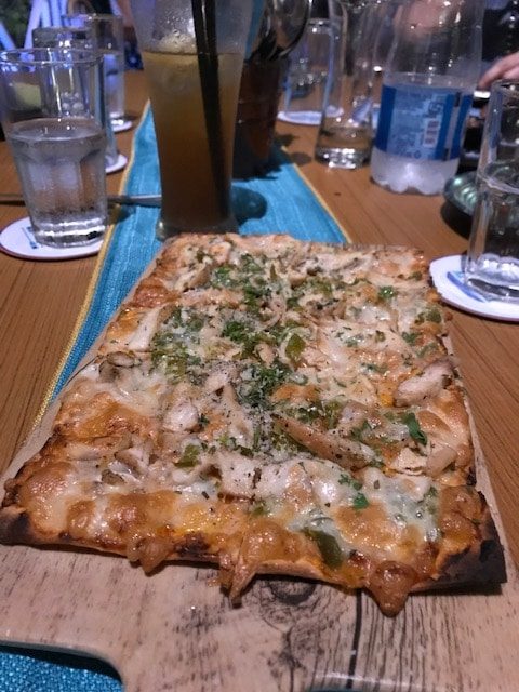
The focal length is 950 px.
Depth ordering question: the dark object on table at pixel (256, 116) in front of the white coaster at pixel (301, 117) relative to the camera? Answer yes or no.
yes
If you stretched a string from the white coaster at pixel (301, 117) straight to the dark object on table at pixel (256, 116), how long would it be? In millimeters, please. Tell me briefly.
Straight line: 306 millimeters.
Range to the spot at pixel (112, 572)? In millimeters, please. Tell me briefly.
527 millimeters or so.
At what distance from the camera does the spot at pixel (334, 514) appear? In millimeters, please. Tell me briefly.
It's roughly 544 millimeters from the lens.
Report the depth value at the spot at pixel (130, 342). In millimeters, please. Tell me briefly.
Estimated at 649 millimeters.
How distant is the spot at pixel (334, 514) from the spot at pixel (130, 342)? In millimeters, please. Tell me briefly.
It's about 195 millimeters.
